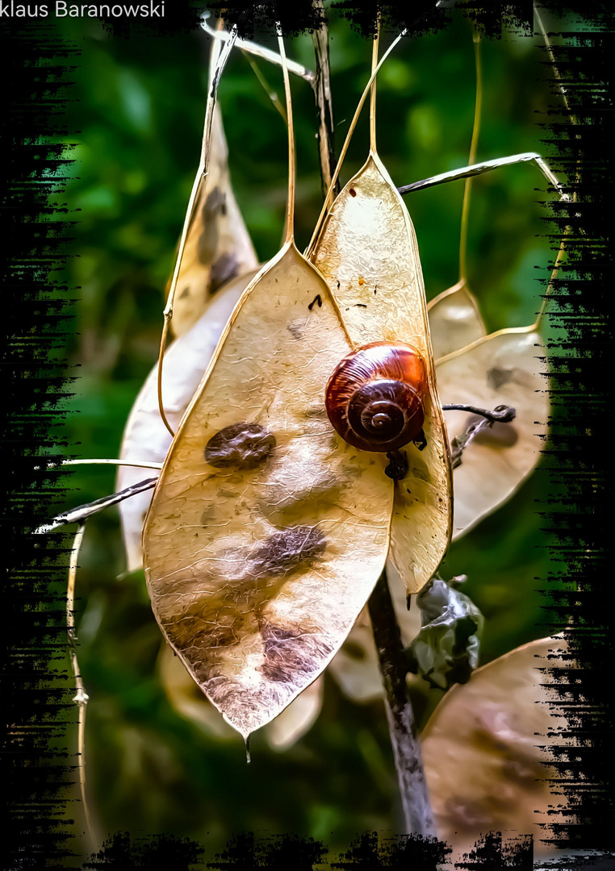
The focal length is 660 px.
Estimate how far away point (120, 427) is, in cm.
11.3
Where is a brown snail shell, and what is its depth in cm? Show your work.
Pixel: (378, 396)
Edge pixels: (359, 448), (398, 341)
Apparent size = sqrt((398 - 359)**2 + (448 - 341)**2) = 114 px
Actual size ~ 1.4 cm
Distance = focal length * actual size / apparent size = 660 * 1.4 / 114 = 8.1 cm
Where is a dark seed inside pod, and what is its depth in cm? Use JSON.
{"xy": [240, 446], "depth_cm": 8.5}
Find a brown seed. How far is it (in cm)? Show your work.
Pixel: (287, 551)
Edge pixels: (250, 567), (323, 535)
Apparent size = sqrt((323 - 250)**2 + (567 - 535)**2) = 80 px
Actual size ~ 1.0 cm
Distance = focal length * actual size / apparent size = 660 * 1.0 / 80 = 8.2 cm
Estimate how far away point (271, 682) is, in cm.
8.5
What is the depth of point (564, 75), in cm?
10.8
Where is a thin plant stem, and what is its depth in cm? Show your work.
Pixel: (189, 211)
Edge pixels: (172, 435), (234, 27)
Apparent size = sqrt((234 - 172)**2 + (435 - 27)**2) = 413 px
Actual size ~ 5.5 cm
Distance = focal length * actual size / apparent size = 660 * 5.5 / 413 = 8.8 cm
